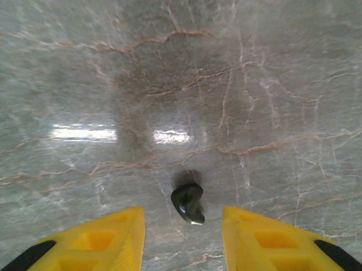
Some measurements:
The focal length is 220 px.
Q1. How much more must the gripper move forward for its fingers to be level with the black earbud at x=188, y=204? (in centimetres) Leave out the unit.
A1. 1.4

